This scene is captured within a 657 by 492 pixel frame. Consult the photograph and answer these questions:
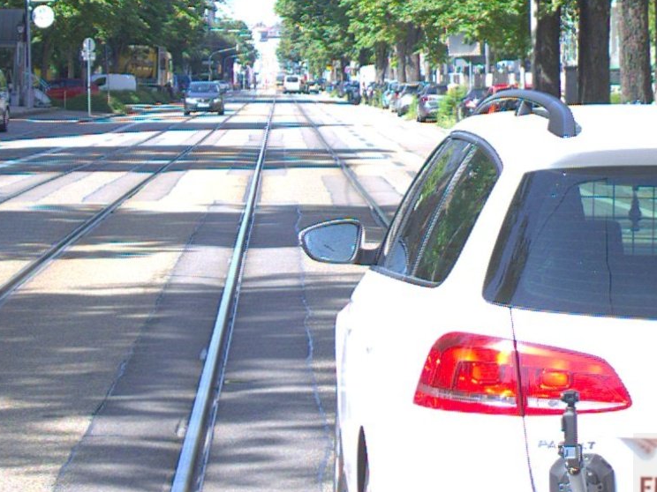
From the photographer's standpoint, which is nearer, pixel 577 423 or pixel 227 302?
pixel 577 423

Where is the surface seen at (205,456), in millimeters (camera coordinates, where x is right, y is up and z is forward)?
(-503, -848, 12327)

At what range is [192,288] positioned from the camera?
71.8 ft

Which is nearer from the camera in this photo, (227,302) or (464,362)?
(464,362)

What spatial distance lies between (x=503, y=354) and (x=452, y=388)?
0.25 m

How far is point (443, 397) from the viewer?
6211mm

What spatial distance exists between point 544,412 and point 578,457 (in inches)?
10.1

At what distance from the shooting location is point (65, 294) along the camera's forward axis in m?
20.7

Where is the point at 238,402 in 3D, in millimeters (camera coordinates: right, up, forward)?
(-426, -741, 14425)

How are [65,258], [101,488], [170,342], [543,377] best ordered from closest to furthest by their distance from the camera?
[543,377] → [101,488] → [170,342] → [65,258]

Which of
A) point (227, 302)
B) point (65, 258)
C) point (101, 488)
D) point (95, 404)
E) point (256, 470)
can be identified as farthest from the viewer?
point (65, 258)

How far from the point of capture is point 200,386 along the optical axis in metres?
15.1

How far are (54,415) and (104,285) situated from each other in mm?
8107

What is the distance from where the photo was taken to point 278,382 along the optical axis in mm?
15006

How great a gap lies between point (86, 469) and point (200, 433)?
46.5 inches

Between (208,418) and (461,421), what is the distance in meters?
7.68

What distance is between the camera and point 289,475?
38.2 ft

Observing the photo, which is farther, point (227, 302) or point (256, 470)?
point (227, 302)

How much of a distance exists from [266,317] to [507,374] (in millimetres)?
13273

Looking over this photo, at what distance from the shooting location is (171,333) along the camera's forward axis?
17812mm

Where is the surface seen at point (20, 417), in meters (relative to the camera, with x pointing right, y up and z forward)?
(-1.39, -0.77, 13.68)

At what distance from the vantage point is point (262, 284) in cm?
2218

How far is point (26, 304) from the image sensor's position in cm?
1986
